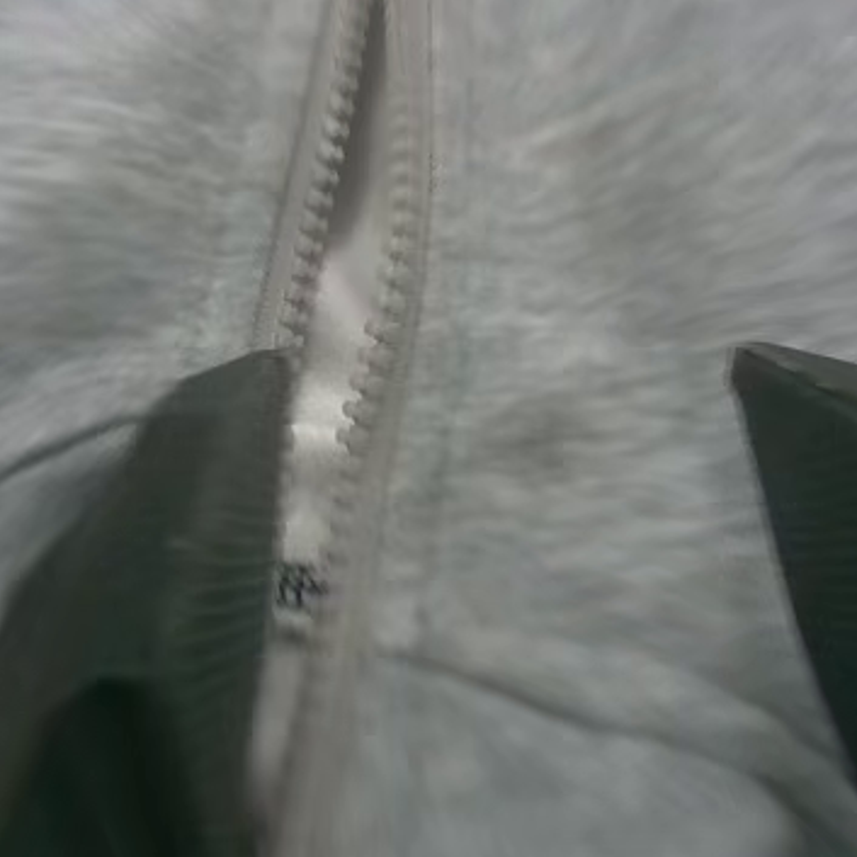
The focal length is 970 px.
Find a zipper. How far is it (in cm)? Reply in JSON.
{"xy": [324, 564], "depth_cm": 10.2}
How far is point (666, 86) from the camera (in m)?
0.13
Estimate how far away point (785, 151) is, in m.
0.12
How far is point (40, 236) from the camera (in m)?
0.11
